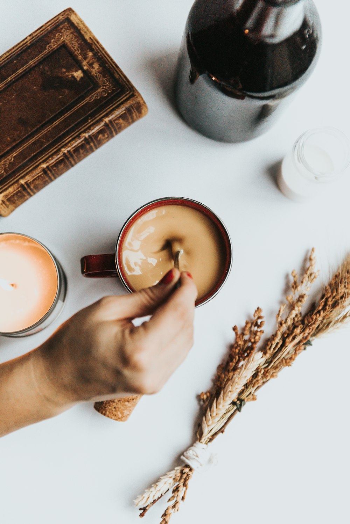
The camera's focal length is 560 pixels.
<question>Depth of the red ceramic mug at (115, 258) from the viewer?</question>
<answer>around 41.6 centimetres</answer>
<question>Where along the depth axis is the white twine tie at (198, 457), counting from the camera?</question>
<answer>around 45.5 centimetres</answer>
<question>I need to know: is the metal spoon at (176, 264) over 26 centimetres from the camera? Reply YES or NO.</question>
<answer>YES</answer>
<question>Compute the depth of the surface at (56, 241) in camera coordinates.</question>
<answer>around 47.5 centimetres</answer>
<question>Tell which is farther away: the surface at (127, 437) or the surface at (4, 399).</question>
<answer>the surface at (127, 437)</answer>
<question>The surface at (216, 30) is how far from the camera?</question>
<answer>around 37.8 centimetres</answer>
